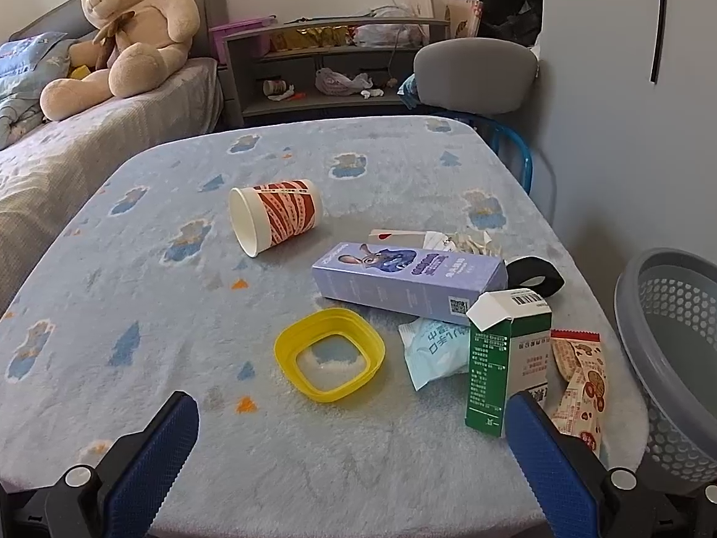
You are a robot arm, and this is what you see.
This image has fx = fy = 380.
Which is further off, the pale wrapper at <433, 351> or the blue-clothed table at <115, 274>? blue-clothed table
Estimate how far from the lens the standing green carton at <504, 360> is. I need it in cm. 20.5
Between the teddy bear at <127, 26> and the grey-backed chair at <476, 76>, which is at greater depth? teddy bear
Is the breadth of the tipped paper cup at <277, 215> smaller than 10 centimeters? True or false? true
